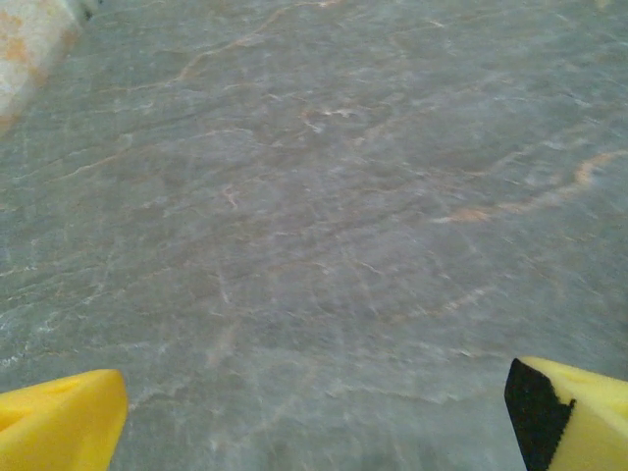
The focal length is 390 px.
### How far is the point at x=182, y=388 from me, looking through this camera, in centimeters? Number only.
19.9

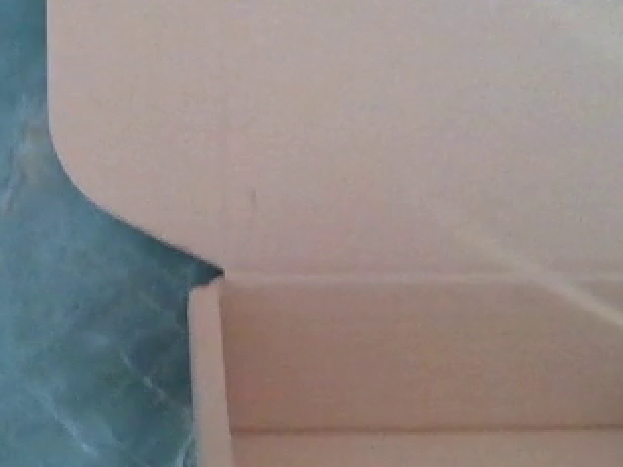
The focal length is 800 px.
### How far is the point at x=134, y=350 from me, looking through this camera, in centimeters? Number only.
18.2

